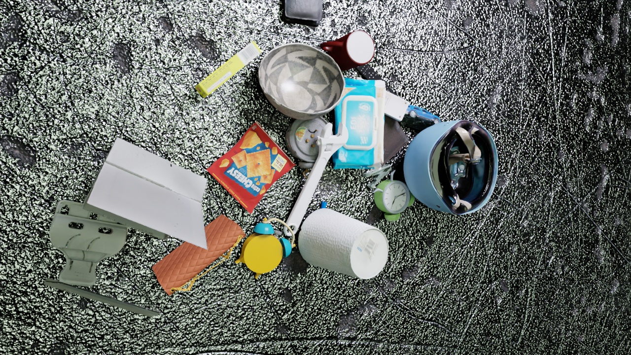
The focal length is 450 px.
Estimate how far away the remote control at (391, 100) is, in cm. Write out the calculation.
Opposite edges: (375, 80), (408, 107)
Actual span parallel to the image plane ≈ 9.9 cm
Span in the image = sqrt((408 - 375)^2 + (107 - 80)^2) = 43 px
Distance = focal length * actual span / span in the image = 450 * 9.9 / 43 = 103.6 cm
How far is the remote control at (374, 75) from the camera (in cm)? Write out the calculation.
Opposite edges: (364, 64), (395, 94)
Actual span parallel to the image plane ≈ 10.3 cm
Span in the image = sqrt((395 - 364)^2 + (94 - 64)^2) = 43 px
Distance = focal length * actual span / span in the image = 450 * 10.3 / 43 = 107.8 cm
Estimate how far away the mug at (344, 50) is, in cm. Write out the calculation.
Opposite edges: (329, 55), (372, 39)
Actual span parallel to the image plane ≈ 10.1 cm
Span in the image = sqrt((372 - 329)^2 + (55 - 39)^2) = 46 px
Distance = focal length * actual span / span in the image = 450 * 10.1 / 46 = 98.8 cm
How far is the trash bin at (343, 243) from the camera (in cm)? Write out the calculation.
Opposite edges: (300, 230), (387, 259)
Actual span parallel to the image plane ≈ 19.6 cm
Span in the image = sqrt((387 - 300)^2 + (259 - 230)^2) = 92 px
Distance = focal length * actual span / span in the image = 450 * 19.6 / 92 = 95.9 cm
